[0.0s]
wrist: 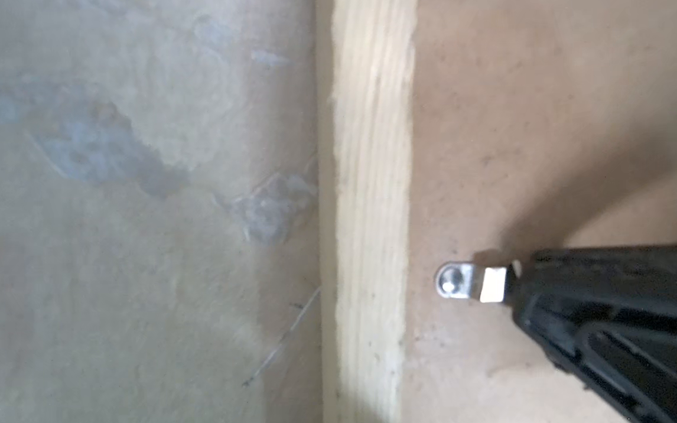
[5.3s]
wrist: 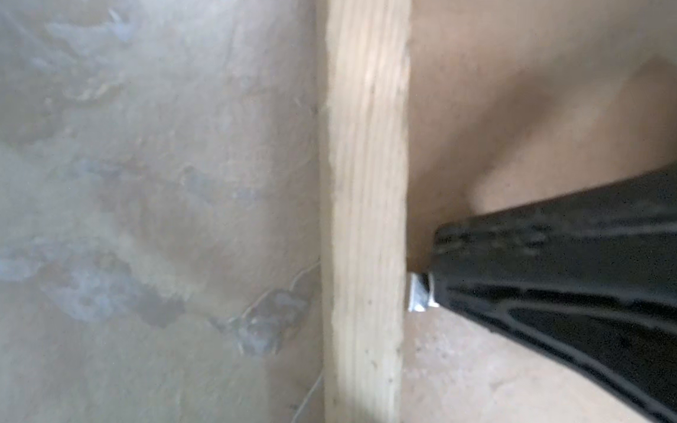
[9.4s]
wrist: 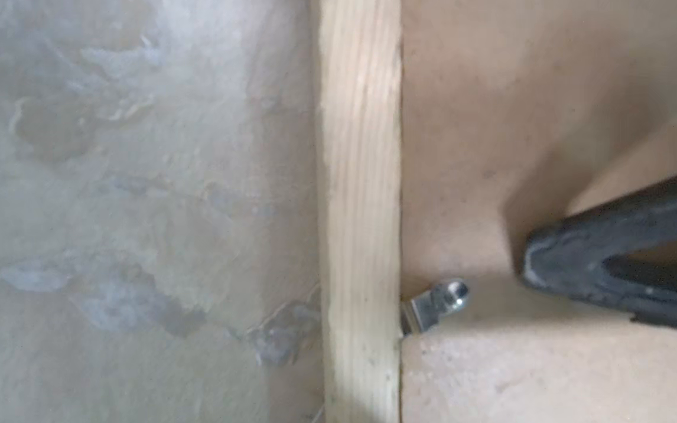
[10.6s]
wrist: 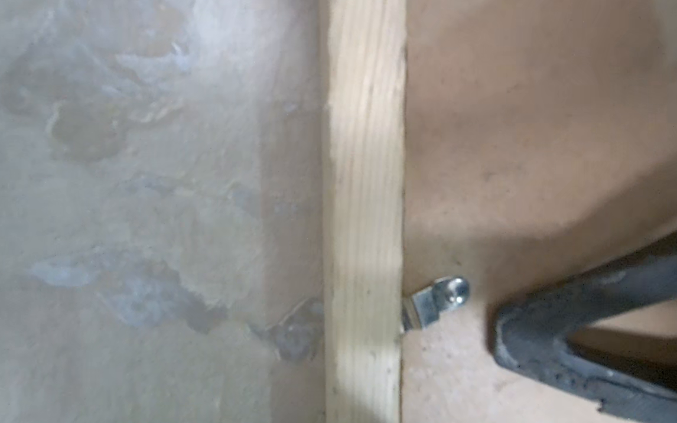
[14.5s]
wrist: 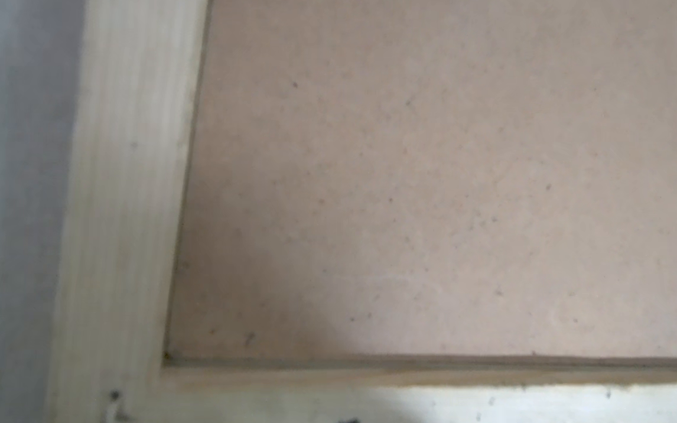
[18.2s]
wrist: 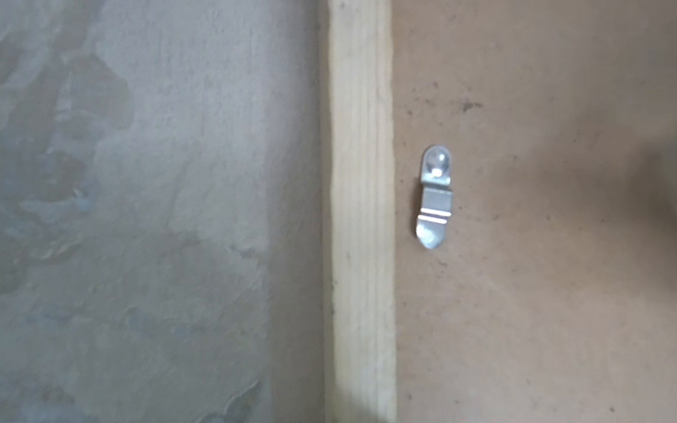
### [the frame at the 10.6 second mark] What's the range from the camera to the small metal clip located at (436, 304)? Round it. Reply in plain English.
The small metal clip located at (436, 304) has a depth from the camera of 4 in.

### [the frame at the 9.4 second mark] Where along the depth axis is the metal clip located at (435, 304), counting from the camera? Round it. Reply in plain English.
The distance from the camera to the metal clip located at (435, 304) is 4 in.

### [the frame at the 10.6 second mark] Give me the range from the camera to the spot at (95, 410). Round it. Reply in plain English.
The distance from the camera to the spot at (95, 410) is 4 in.

